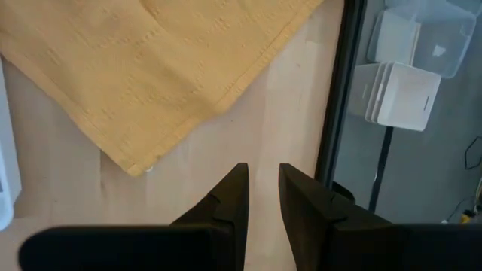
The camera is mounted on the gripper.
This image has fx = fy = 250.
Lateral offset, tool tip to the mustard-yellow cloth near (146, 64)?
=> Best guess: 4.1 in left.
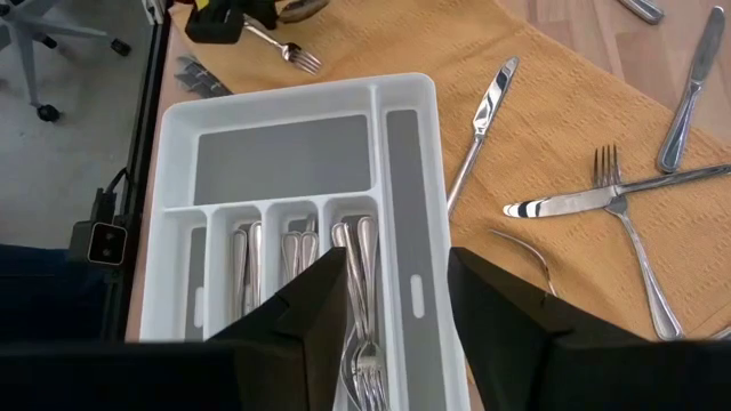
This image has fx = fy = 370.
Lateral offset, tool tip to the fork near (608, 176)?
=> Best guess: 9.4 in right.
